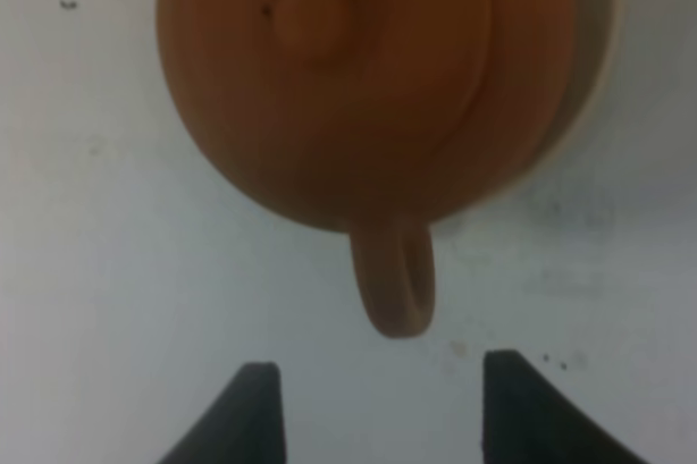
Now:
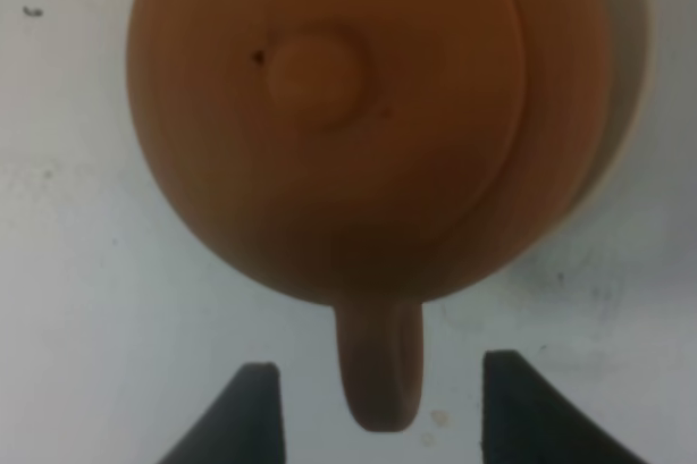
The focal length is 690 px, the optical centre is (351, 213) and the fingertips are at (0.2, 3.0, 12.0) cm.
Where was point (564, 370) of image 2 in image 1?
[564, 293]
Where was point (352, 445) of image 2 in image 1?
[375, 362]
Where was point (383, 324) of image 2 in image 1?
[393, 243]
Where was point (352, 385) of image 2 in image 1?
[368, 296]
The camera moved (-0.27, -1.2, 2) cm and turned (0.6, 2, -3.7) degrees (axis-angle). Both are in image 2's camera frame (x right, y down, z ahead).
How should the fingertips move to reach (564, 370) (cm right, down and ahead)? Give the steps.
Same point in image 1: (564, 293)
Lens distortion: small
With the camera's turn undone = (564, 293) rotated by (-0.6, -2, 3.7) degrees = (532, 312)
Shift in y = 312 - 370 = -58 px
Pixels from centre = 312 - 213 = 99 px
Depth = (focal length * move down - pixels from centre * move ahead) / shift = (690 * (-1.2) - 99 * 2) / (-58) = (-828 - 198) / (-58) = -1026 / (-58) = 17.7 cm
Right of the camera = (x - centre x) * depth / focal length = (564 - 351) * 17.7 / 690 = 5.5 cm
Down from the camera = (y - centre y) * depth / focal length = (370 - 213) * 17.7 / 690 = 4.0 cm
Offset = (right, down, depth) - fingertips = (5.5, 4.0, 17.7) - (0.2, 3.0, 12.0) = (5.3, 1.0, 5.7) cm
Between the fingers? no
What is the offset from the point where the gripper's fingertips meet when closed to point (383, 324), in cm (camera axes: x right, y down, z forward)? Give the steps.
Same point in image 1: (393, 243)
Lens distortion: small
With the camera's turn undone = (393, 243) rotated by (-0.6, -2, 3.7) degrees = (367, 252)
Shift in y = 252 - 324 = -72 px
Pixels from centre = 252 - 213 = 39 px
Depth = (focal length * move down - pixels from centre * move ahead) / shift = (690 * (-1.2) - 39 * 2) / (-72) = (-828 - 78) / (-72) = -906 / (-72) = 12.6 cm
Right of the camera = (x - centre x) * depth / focal length = (383 - 351) * 12.6 / 690 = 0.6 cm
Down from the camera = (y - centre y) * depth / focal length = (324 - 213) * 12.6 / 690 = 2.0 cm
Offset = (right, down, depth) - fingertips = (0.6, 2.0, 12.6) - (0.2, 3.0, 12.0) = (0.4, -1.0, 0.6) cm
Between the fingers? maybe
